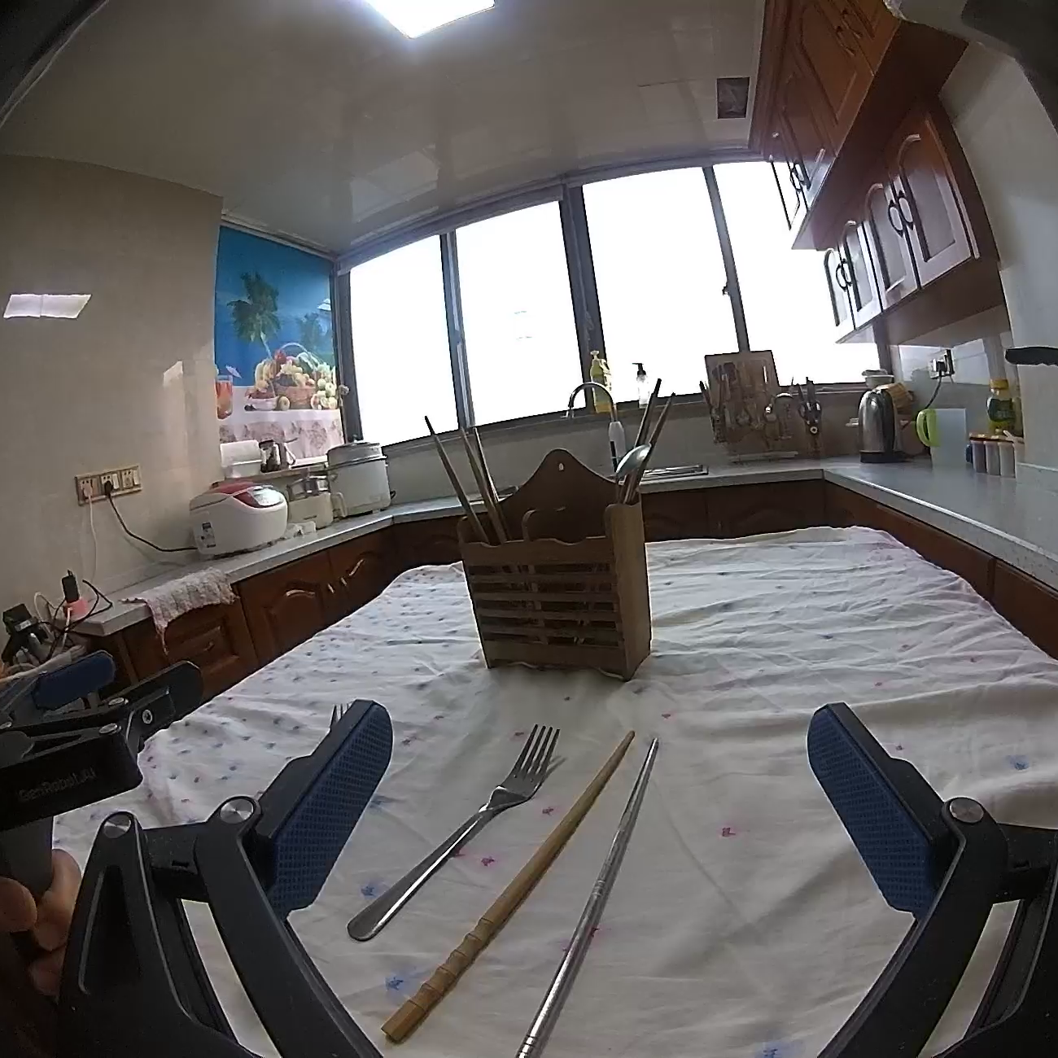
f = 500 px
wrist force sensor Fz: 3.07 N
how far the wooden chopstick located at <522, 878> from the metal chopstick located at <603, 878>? 3.7 centimetres
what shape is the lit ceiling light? rectangular, flat panel
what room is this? a kitchen
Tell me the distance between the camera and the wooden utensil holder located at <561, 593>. 39.7 centimetres
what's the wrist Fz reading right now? The wrist Fz reading is 3.07 N.
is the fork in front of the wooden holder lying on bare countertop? No, it's lying on a cloth.
